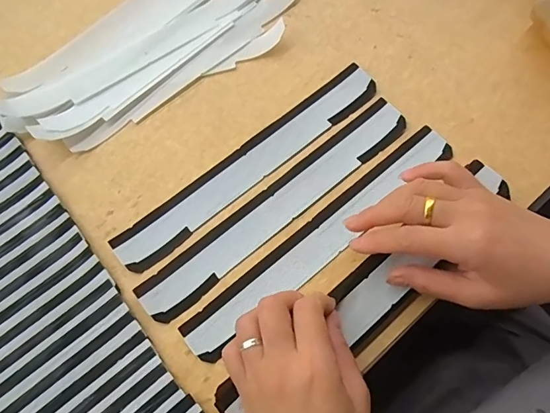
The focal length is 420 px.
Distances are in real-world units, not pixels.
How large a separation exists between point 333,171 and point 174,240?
0.464 feet

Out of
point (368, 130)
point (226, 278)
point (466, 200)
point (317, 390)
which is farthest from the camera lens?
point (368, 130)

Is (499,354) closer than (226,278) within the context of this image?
No

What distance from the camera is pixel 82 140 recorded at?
355 millimetres

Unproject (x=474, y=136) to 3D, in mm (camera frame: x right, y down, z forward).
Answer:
(170, -60, 356)

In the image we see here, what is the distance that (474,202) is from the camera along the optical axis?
26.7cm

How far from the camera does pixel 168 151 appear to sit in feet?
1.176

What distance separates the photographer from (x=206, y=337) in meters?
0.309

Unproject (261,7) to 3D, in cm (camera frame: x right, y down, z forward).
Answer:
(-1.3, -18.9, 39.7)

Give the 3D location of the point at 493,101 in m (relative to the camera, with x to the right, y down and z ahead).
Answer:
(0.190, -0.091, 0.364)

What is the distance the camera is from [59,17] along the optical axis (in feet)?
1.304

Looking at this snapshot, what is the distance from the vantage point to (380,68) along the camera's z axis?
0.379 m

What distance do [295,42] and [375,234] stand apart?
208 millimetres

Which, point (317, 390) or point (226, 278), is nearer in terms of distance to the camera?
point (317, 390)

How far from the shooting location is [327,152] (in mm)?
355

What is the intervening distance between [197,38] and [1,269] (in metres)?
0.257

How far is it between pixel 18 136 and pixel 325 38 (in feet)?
0.934

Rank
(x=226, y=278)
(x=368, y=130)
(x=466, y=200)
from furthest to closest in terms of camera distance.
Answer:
(x=368, y=130), (x=226, y=278), (x=466, y=200)

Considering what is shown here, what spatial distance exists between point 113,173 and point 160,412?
191 millimetres

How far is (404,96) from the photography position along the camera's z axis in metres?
0.369

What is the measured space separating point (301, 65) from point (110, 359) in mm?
290

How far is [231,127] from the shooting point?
14.33 inches

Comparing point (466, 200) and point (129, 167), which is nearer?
point (466, 200)
